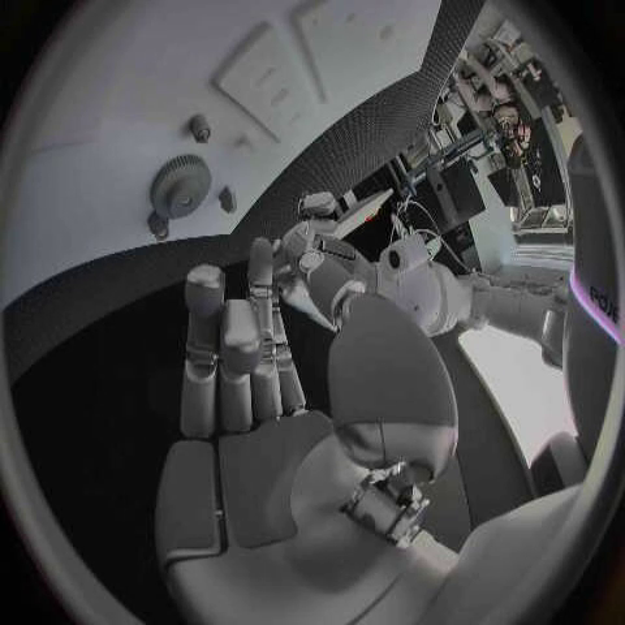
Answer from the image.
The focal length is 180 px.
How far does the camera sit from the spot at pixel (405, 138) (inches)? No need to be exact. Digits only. 14
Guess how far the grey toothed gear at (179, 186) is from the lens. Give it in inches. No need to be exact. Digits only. 4
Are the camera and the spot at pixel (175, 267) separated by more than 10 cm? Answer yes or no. yes
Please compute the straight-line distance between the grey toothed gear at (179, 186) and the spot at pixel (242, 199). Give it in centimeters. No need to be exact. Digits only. 13
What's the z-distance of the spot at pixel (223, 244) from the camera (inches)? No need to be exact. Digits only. 13
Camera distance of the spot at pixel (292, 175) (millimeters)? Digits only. 268
